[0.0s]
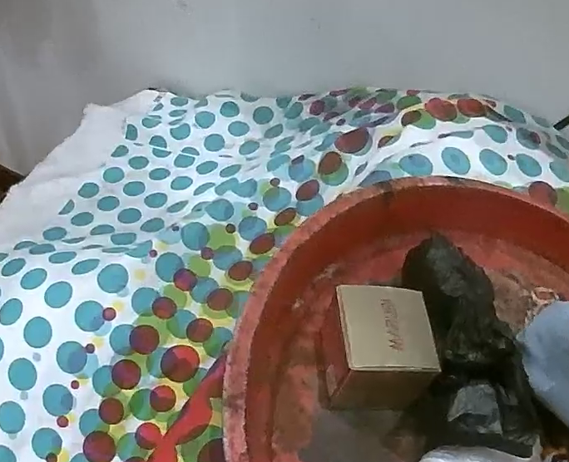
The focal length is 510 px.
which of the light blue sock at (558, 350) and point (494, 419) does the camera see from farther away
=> The light blue sock at (558, 350), I'd say.
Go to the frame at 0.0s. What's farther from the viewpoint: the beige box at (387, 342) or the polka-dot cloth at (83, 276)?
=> The polka-dot cloth sits farther back.
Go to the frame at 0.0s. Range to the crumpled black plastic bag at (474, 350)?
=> I'd say 221 mm.
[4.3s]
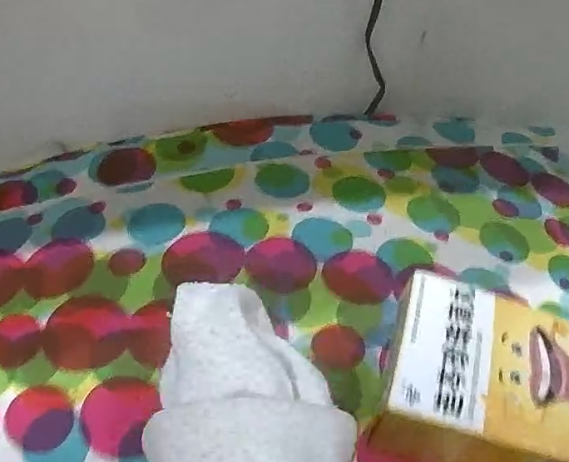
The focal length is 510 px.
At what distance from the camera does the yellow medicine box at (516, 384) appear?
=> 131 mm, roughly.
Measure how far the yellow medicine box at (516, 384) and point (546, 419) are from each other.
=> 14 mm
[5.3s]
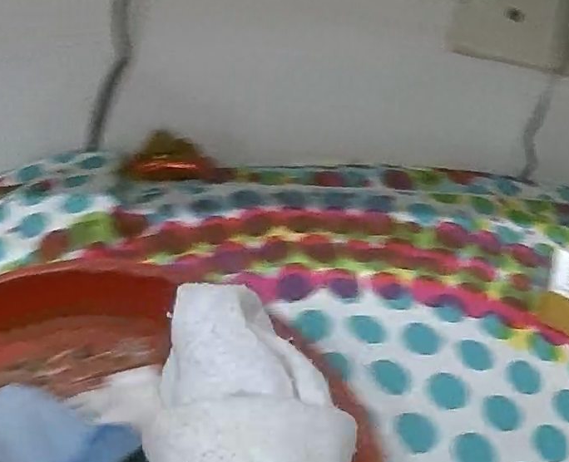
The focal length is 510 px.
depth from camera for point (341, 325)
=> About 304 mm from the camera.
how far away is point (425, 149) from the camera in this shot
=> Roughly 442 mm from the viewpoint.
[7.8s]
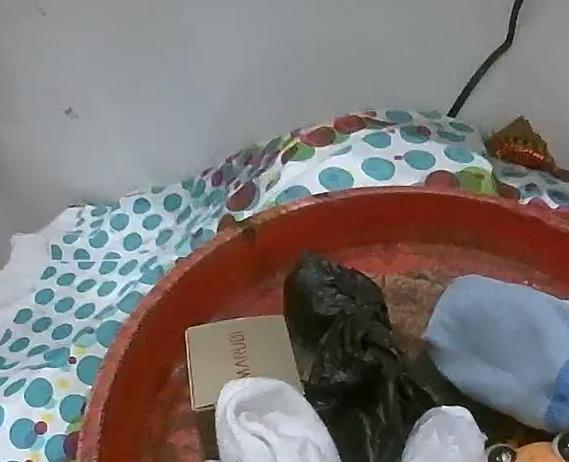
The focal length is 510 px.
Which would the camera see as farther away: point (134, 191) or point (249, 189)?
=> Point (134, 191) lies farther out.
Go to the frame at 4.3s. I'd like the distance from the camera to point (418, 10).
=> Estimated at 238 mm.
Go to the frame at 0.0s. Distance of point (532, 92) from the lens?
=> Looks like 448 mm.
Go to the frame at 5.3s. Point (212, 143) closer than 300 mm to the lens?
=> No.
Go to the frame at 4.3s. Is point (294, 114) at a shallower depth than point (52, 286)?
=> No.
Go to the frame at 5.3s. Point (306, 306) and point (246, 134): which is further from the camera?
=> Point (246, 134), it's more distant.
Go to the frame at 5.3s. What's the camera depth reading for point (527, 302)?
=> Close to 330 mm.
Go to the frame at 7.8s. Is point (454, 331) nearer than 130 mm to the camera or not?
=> No.
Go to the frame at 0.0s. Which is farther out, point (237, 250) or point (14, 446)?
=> Point (237, 250), by depth.
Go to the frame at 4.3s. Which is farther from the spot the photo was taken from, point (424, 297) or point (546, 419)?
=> Point (424, 297), it's more distant.
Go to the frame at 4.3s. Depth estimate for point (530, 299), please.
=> Approximately 194 mm.
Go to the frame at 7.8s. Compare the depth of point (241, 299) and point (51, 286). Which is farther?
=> Point (51, 286) is more distant.
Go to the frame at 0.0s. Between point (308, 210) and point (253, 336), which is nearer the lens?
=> The closer one is point (253, 336).
